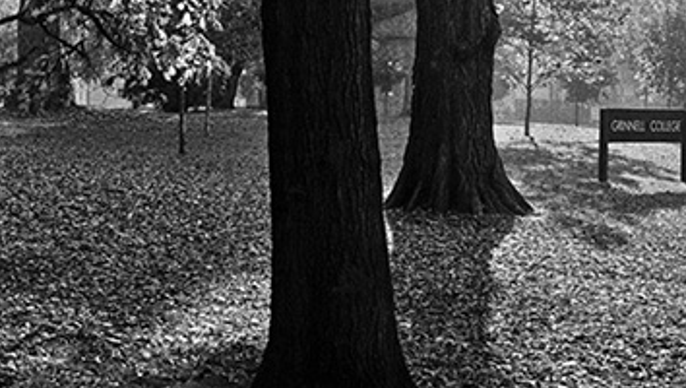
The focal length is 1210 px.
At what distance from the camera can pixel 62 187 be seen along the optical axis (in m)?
14.6

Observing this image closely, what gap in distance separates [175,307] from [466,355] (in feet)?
7.64

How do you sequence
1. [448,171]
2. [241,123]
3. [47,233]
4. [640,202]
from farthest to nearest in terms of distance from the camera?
[241,123] → [640,202] → [448,171] → [47,233]

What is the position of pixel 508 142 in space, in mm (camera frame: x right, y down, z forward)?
(3887, -1203, 28174)

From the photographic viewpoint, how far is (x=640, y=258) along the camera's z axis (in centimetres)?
1330

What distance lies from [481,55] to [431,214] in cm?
214

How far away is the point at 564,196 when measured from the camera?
18.1m

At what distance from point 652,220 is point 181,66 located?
851cm

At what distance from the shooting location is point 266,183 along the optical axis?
16499mm

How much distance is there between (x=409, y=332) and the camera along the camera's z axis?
9204 millimetres

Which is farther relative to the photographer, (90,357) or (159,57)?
(159,57)

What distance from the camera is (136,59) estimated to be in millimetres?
10433

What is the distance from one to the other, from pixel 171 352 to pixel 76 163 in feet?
30.5

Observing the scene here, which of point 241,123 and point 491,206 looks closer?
point 491,206

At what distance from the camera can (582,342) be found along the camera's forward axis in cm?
933

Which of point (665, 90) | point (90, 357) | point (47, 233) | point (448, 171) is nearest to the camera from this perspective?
point (90, 357)

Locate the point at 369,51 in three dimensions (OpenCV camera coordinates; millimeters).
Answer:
(140, -763, 6466)

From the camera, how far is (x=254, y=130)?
81.4ft

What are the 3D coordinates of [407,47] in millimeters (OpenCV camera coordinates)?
(1989, -4494, 36983)

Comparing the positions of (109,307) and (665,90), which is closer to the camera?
(109,307)

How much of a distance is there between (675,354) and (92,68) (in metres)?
5.64

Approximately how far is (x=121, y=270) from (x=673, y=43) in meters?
37.4

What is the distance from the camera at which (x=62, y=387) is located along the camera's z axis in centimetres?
679
